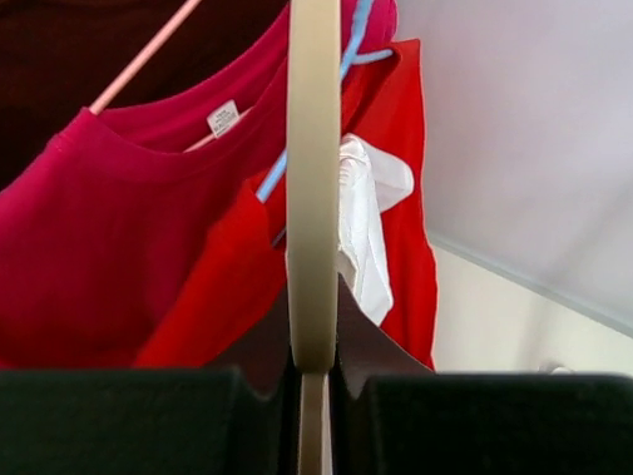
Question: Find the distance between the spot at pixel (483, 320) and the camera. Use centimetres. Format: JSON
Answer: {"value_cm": 65.8}

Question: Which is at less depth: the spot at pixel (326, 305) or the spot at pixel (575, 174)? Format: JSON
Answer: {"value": "spot at pixel (326, 305)"}

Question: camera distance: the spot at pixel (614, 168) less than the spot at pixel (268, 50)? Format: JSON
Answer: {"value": false}

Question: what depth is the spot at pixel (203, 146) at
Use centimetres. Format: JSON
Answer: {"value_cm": 33.0}

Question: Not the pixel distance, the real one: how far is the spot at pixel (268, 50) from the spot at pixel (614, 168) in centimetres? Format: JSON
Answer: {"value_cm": 39.9}

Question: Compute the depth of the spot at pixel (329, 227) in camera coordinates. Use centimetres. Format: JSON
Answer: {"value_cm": 7.2}

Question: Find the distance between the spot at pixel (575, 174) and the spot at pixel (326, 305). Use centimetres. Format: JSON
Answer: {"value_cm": 55.0}

